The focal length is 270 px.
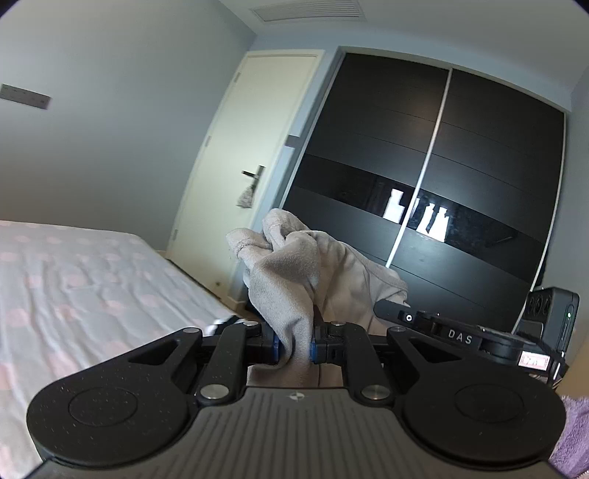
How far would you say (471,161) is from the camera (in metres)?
1.375

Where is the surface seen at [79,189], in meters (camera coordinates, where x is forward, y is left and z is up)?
(1.491, 1.548, 0.409)

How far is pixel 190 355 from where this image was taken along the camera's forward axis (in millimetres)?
81

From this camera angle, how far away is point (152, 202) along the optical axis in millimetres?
2113

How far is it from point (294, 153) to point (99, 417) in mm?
1992

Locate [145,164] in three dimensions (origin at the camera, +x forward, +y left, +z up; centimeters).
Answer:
(191.6, 121.1, 65.6)

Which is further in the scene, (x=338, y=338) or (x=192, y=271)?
(x=192, y=271)

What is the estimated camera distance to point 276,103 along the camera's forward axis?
2000 millimetres

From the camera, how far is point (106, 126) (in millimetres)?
1490

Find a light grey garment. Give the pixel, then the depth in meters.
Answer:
(294, 272), 0.137 meters

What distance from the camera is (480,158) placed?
134.6cm

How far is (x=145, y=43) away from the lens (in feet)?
4.602

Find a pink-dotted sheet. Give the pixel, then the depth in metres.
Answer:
(74, 287), 0.593 metres

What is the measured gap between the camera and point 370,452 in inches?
1.62

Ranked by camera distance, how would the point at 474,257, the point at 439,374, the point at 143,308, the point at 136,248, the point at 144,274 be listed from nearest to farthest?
1. the point at 439,374
2. the point at 143,308
3. the point at 144,274
4. the point at 136,248
5. the point at 474,257

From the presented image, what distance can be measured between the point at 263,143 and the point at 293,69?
0.712 metres

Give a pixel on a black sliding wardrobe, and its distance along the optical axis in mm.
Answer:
(441, 184), 1465 mm

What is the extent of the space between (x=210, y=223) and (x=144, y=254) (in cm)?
115.5

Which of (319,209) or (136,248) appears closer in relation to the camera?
(136,248)

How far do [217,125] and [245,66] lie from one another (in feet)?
2.176
